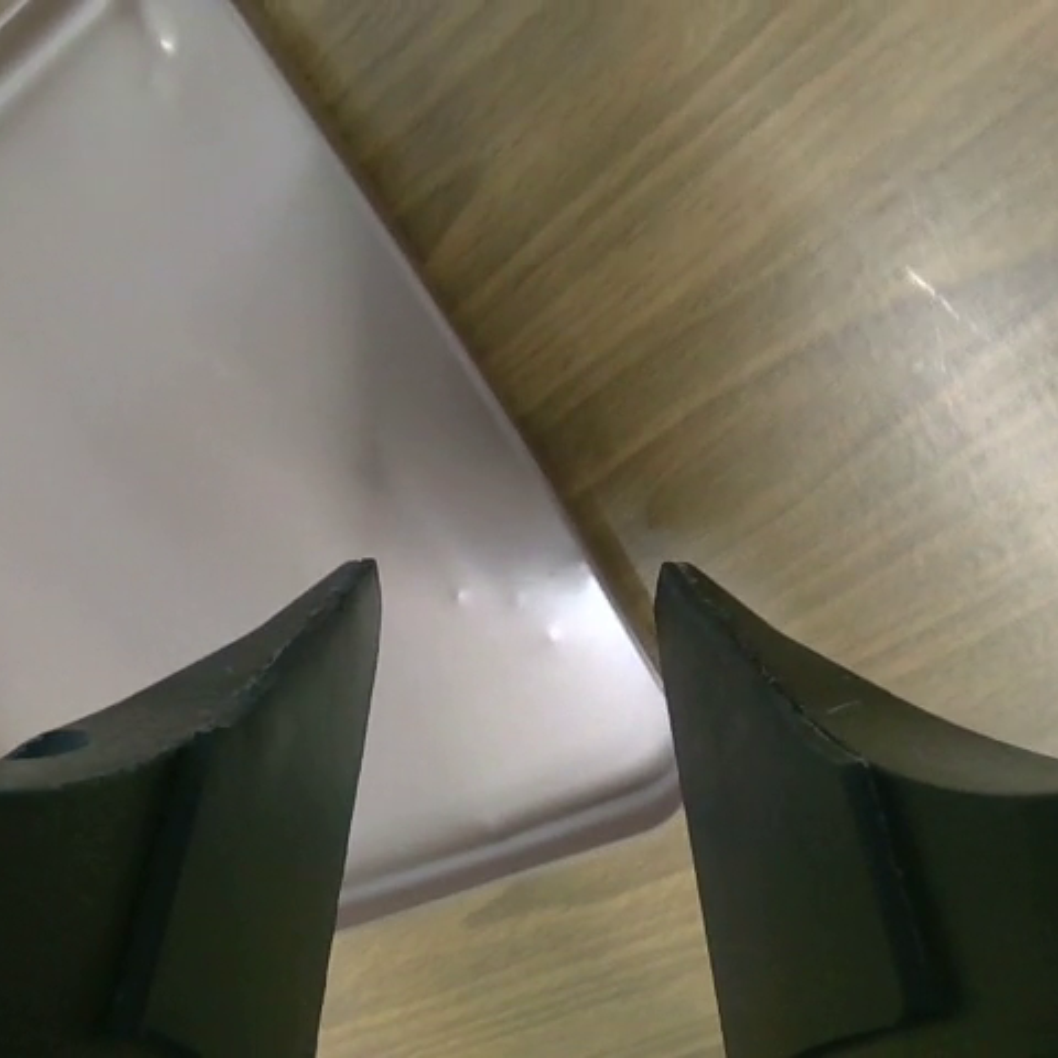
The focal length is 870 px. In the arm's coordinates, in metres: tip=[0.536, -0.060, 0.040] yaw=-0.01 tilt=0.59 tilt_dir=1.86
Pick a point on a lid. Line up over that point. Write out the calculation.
Lid: at (128, 375)
Going straight down, the gripper lands at: (534, 573)
Error right in the picture ≈ -0.085 m
Error up in the picture ≈ 0.038 m
Picture right, in the arm's axes = (cos(yaw), sin(yaw)) = (cos(-0.01), sin(-0.01)) = (1.000, -0.010)
Picture up, in the arm's axes = (-sin(yaw), cos(yaw)) = (0.010, 1.000)
Move = error right · picture right + error up · picture up = -0.085 · (1.000, -0.010) + 0.038 · (0.010, 1.000) = (-0.085, 0.039) m
Goal = tip + move = (0.536, -0.060) + (-0.085, 0.039) = (0.451, -0.021) m
Distance to move = √((-0.085)² + 0.039²) = 0.094 m
Already lined up (within 0.02 m)? 0.094 ≥ 0.02, so no
